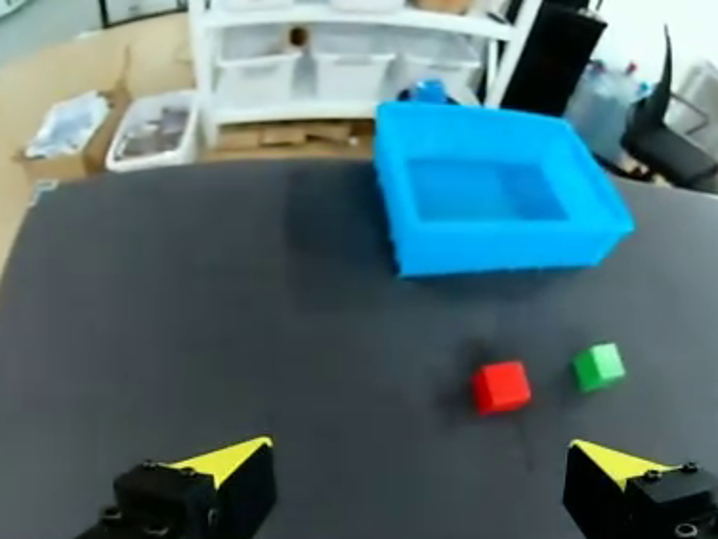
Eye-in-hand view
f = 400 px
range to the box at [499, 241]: 31.6 cm
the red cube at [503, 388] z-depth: 26.5 cm
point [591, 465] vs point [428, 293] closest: Point [591, 465]
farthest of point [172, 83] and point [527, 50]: Point [172, 83]
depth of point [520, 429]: 27.4 cm
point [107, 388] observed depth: 26.3 cm
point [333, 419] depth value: 27.2 cm
